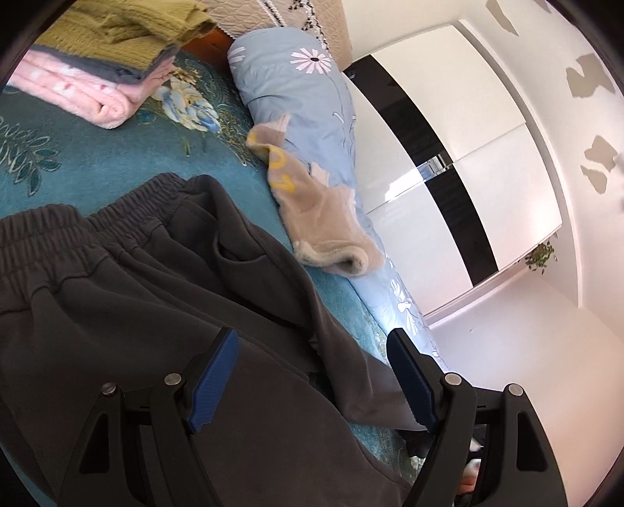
I want to know how far point (x=327, y=271) is from the camera. (Unit: centimetres) Roughly is fine. Answer: 49 centimeters
the depth at point (x=455, y=272) (centimetres)? Roughly is fine. Answer: 165 centimeters
Guess how far point (x=379, y=273) is from the lens. (Unit: centimetres) Roughly is fine. Answer: 75 centimeters
Depth reading at point (x=266, y=161) (centimetres)? Roughly is fine. Answer: 51 centimeters
Compare the depth of point (x=391, y=153) and point (x=240, y=266); which is closer to the camera? Answer: point (x=240, y=266)
How distant is point (x=391, y=153) from point (x=327, y=271) (centimetres)? Roughly is fine. Answer: 136 centimeters
Point (x=427, y=267) — depth (centimetres)? Roughly is fine. Answer: 169 centimeters
